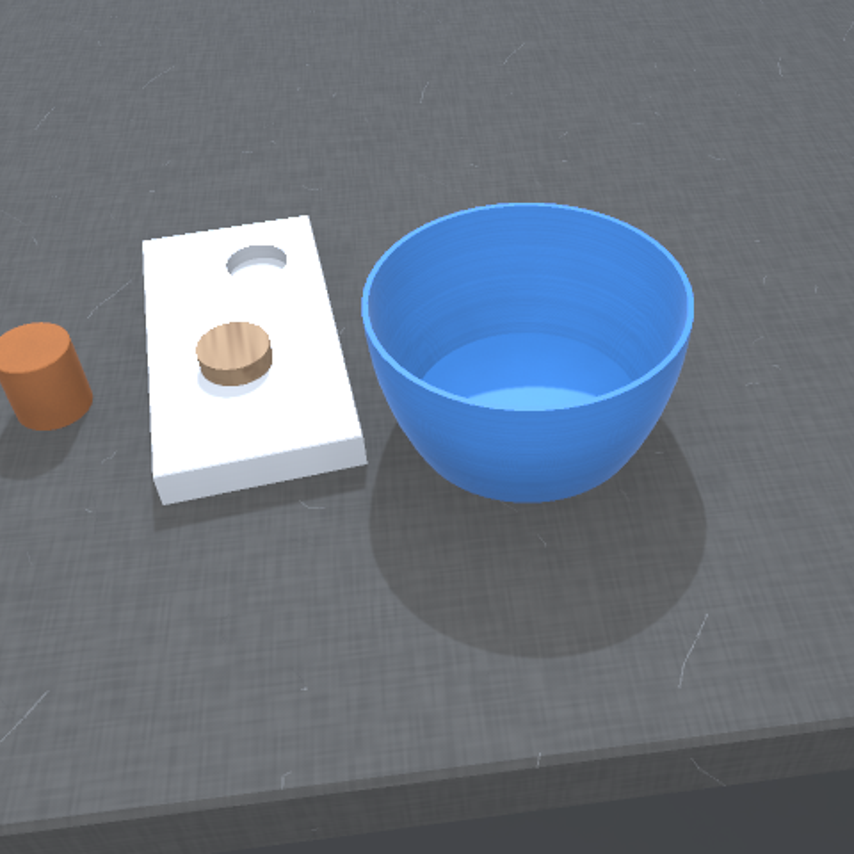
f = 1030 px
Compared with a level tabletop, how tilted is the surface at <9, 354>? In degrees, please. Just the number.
0

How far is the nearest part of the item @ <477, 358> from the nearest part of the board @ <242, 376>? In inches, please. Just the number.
0.5

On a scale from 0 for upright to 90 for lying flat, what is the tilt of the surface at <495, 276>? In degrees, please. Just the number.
12

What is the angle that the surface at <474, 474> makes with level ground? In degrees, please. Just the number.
73

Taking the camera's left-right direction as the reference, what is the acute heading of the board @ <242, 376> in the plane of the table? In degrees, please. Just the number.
78

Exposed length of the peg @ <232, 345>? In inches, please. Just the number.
0.3

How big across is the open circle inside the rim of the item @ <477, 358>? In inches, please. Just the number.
3.9

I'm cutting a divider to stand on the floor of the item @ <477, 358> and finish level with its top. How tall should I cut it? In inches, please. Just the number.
1.9

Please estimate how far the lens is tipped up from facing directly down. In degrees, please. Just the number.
45

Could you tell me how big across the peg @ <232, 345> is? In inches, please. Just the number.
1.0

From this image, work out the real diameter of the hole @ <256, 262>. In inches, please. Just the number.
0.9

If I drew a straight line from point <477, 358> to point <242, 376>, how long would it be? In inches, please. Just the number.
3.3

